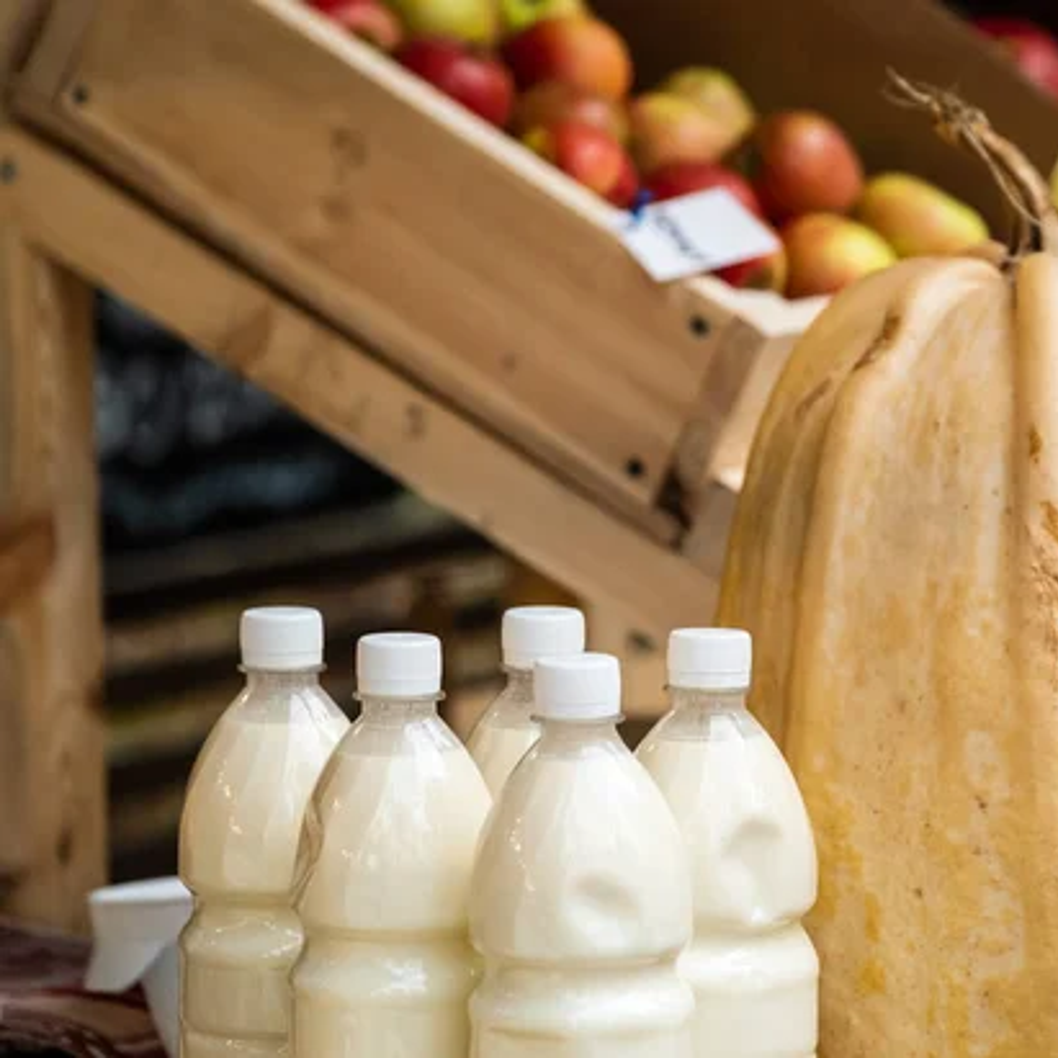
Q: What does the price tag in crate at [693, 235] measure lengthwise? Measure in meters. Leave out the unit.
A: 0.08
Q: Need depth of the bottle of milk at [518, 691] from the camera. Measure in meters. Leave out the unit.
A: 1.22
